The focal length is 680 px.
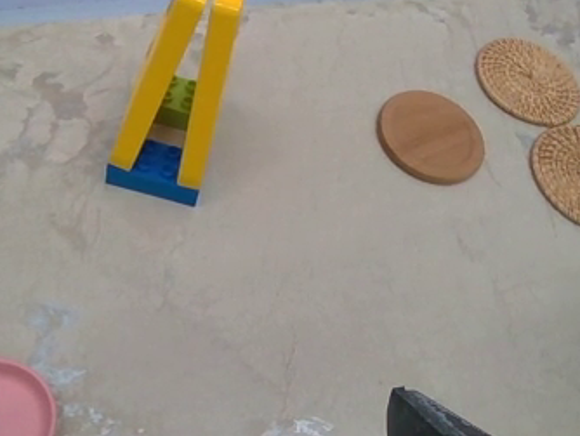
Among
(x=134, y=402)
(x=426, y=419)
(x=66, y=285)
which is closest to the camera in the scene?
(x=426, y=419)

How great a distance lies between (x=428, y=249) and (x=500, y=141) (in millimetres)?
140

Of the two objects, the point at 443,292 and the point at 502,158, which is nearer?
the point at 443,292

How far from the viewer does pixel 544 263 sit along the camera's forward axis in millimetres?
531

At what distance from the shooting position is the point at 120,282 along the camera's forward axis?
1.392 feet

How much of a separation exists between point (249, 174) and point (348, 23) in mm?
199

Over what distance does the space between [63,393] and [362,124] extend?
12.40 inches

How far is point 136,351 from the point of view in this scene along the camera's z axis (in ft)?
1.318

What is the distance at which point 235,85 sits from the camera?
54.4 centimetres

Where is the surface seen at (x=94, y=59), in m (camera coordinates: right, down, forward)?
(-0.150, -0.120, 0.520)

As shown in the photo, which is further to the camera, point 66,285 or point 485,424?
point 485,424

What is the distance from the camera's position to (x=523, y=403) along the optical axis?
45.8 centimetres

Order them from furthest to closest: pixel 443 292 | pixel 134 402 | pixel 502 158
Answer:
pixel 502 158, pixel 443 292, pixel 134 402

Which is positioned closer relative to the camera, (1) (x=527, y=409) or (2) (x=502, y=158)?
(1) (x=527, y=409)

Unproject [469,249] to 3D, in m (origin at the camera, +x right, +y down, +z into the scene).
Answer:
(0.132, 0.024, 0.517)

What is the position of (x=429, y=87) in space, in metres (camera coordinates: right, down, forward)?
(0.117, -0.109, 0.603)

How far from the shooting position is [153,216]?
45.8 cm

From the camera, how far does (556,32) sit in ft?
2.280

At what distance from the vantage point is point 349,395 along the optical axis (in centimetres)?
42.6

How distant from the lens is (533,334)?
0.491 metres

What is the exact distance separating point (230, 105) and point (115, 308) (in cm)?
19.5

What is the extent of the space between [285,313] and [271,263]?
38mm

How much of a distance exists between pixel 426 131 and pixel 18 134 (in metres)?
0.314
